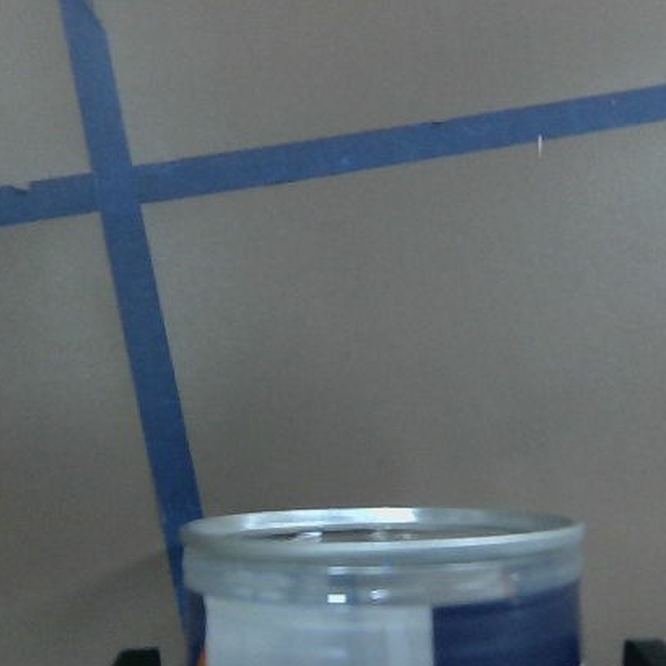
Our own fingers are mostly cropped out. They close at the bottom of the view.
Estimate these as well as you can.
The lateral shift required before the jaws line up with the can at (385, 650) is 2mm to the left.
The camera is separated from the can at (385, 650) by 138mm.
